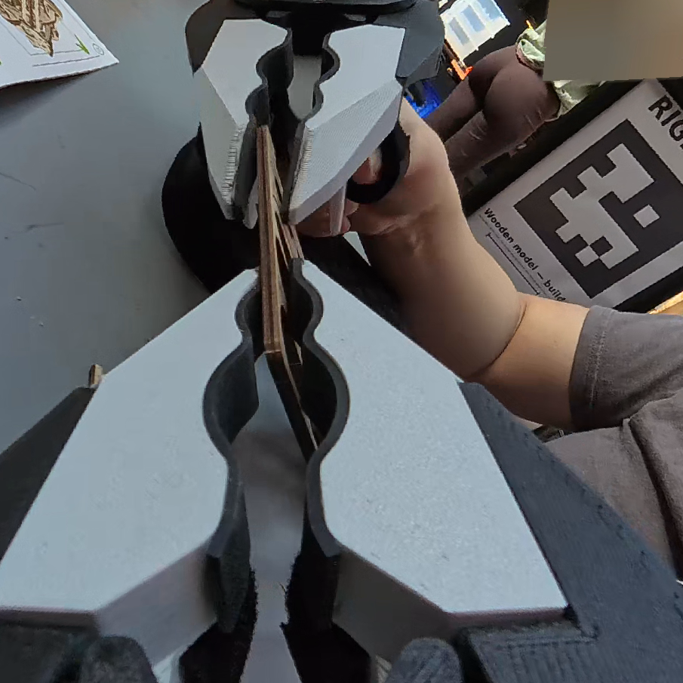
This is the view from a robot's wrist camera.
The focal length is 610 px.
In terms of distance to the camera, between the spot at <51, 328> and the spot at <37, 594> the larger belongs to the spot at <51, 328>.
In the comparison between the spot at <615, 111> and the spot at <316, 664>, the closer to the camera is the spot at <316, 664>.
Relative to the camera, the spot at <204, 291> sits at a depth of 24.9 centimetres.
From the camera's viewpoint, the closer of the spot at <394, 471> and the spot at <72, 667> is the spot at <72, 667>.
distance from the spot at <615, 111> to the spot at <51, 328> is roughly 71.3 centimetres
